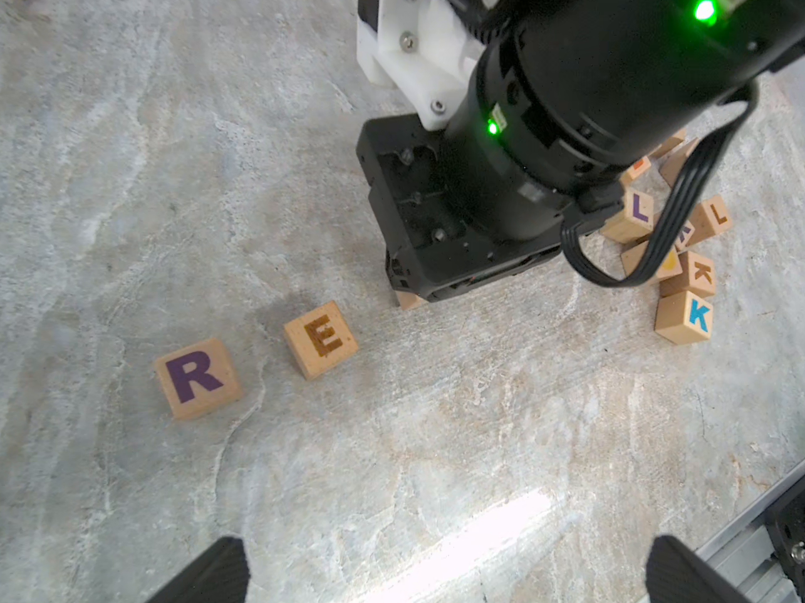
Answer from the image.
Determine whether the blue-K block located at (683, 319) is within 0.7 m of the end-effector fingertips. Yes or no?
yes
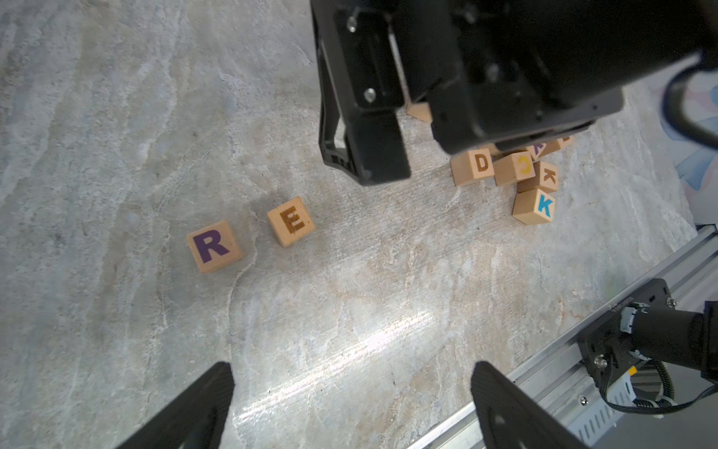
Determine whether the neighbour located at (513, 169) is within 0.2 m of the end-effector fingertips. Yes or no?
no
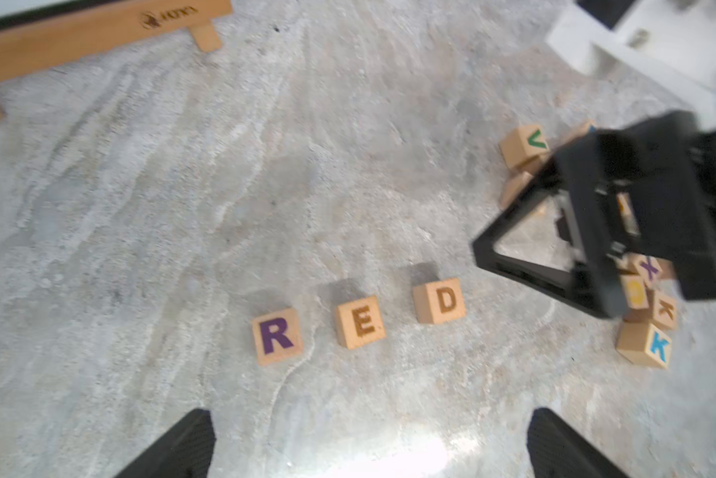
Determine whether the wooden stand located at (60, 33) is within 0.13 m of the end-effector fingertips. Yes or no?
no
